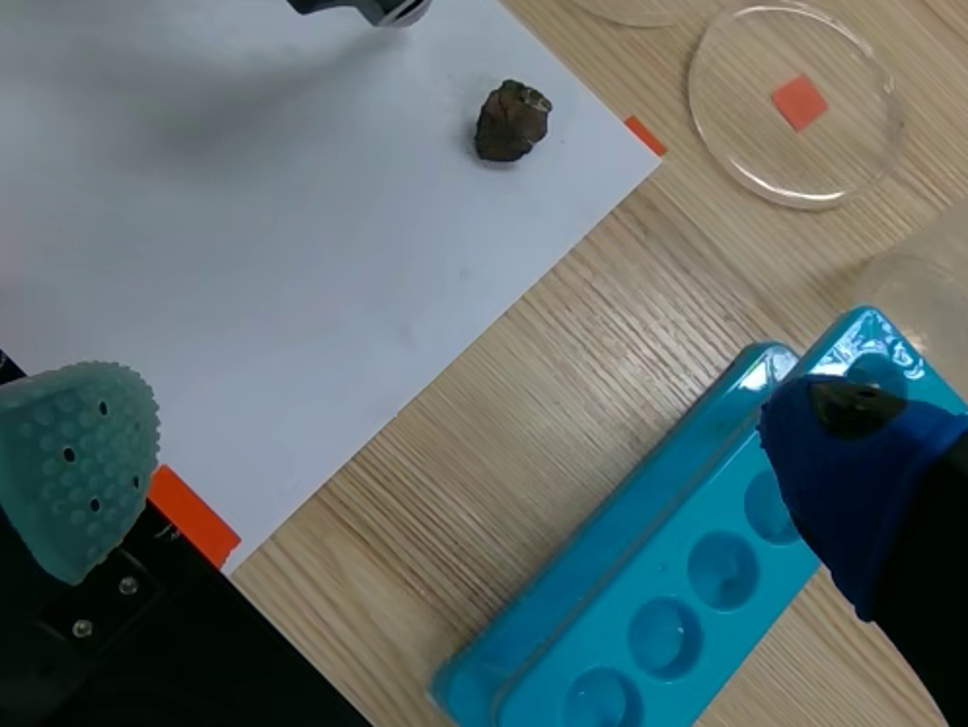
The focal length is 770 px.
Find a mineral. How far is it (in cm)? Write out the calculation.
Position in the image: (513, 119)
Opposite edges: (500, 162), (525, 86)
Span in pixels = √((525 - 500)² + (162 - 86)²) = 80 px
Actual span ≈ 2.8 cm
Distance = focal length × actual span / span in pixels = 770 × 2.8 / 80 = 26.9 cm
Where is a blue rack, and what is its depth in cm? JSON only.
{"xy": [678, 622], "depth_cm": 21.2}
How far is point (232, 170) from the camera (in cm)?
26.5
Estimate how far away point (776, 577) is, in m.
0.217
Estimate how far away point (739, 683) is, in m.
0.261
